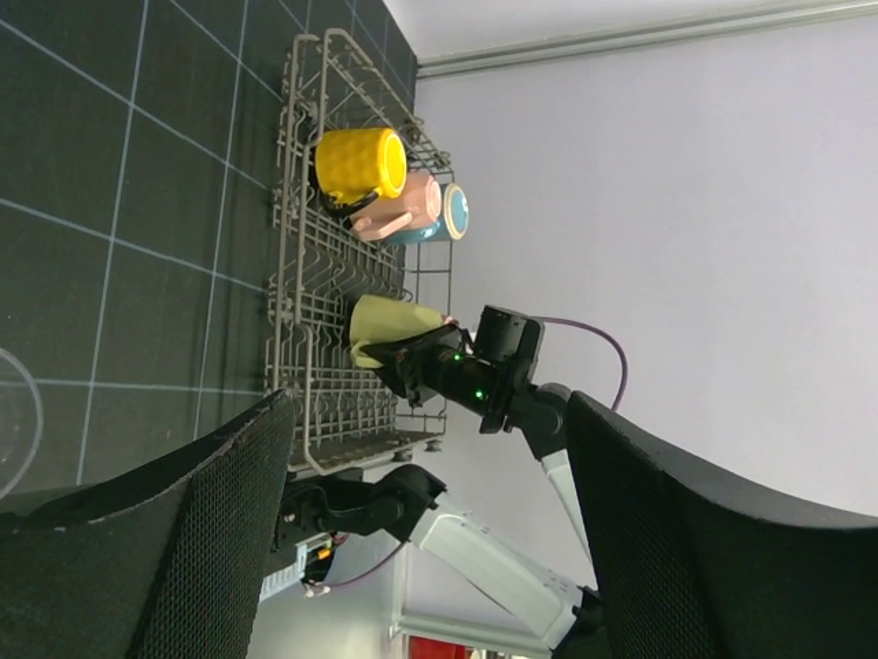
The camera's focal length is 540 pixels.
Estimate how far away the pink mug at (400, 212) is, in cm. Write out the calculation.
Physical size ≈ 12.1 cm
Endpoints: (364, 239), (438, 185)
Apparent size = √((438 − 364)² + (239 − 185)²) = 92 px
Distance = focal length × physical size ÷ apparent size = 540 × 12.1 ÷ 92 = 71.0 cm
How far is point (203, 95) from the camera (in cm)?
48.4
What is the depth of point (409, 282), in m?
0.966
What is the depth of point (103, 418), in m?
0.394
